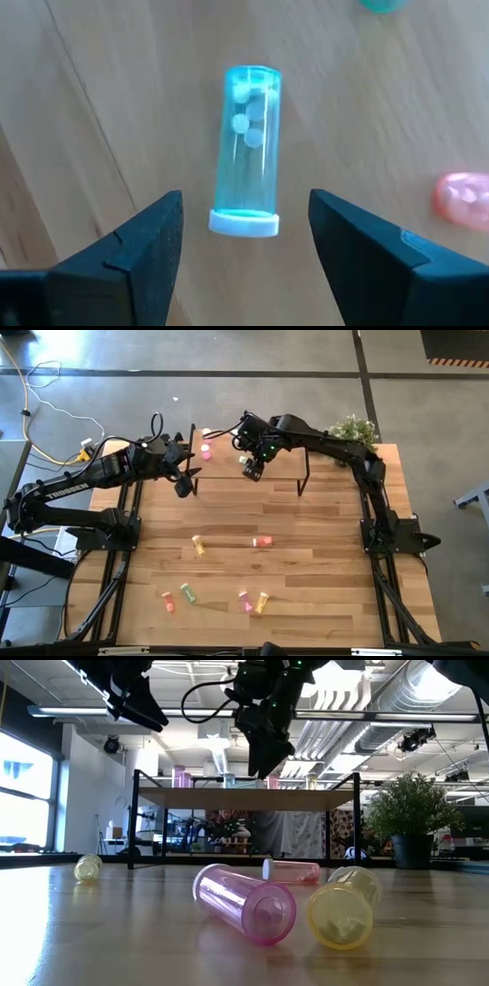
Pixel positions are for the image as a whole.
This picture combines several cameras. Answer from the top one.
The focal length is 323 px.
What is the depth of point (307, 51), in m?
0.144
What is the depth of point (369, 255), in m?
0.071
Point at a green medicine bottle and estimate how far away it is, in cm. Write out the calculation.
Location: (250, 151)
Endpoints: (244, 236), (245, 66)
Size in pixels = sqrt((245 - 244)^2 + (236 - 66)^2) = 170 px
Physical size: about 6.9 cm
Depth = focal length * physical size / size in pixels = 323 * 6.9 / 170 = 13.1 cm
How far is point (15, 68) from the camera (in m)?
0.280
